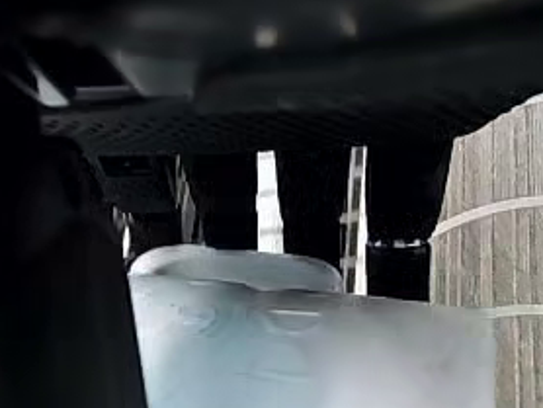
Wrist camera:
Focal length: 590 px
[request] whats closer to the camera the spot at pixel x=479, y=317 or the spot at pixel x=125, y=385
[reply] the spot at pixel x=125, y=385
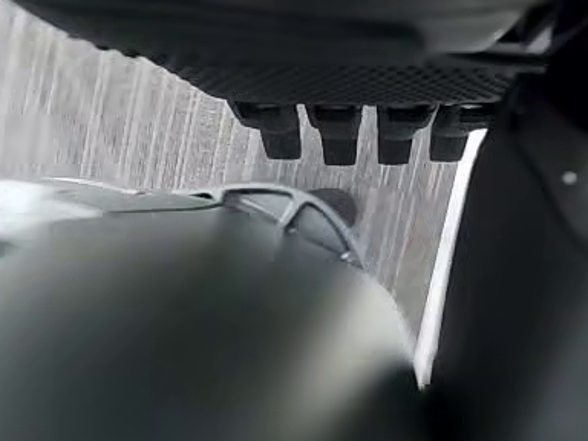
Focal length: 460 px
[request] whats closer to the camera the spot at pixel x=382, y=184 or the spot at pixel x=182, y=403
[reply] the spot at pixel x=182, y=403
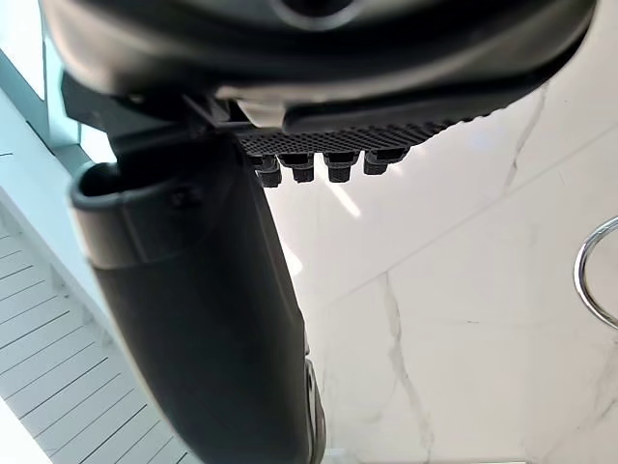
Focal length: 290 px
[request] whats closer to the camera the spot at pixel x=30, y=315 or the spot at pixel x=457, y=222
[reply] the spot at pixel x=457, y=222
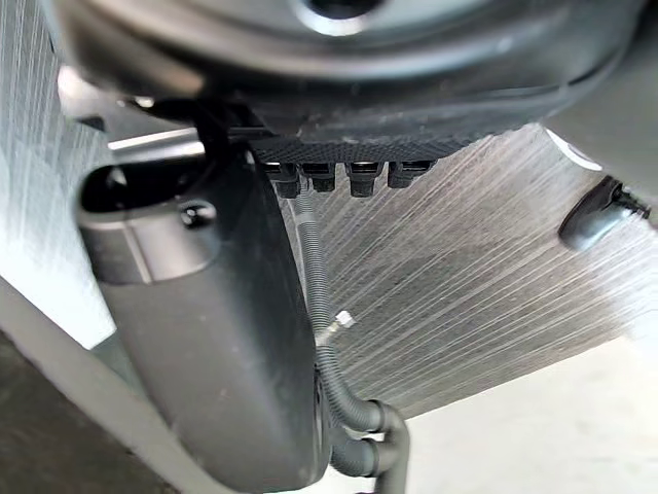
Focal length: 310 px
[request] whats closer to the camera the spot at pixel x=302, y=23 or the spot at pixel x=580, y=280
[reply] the spot at pixel x=302, y=23
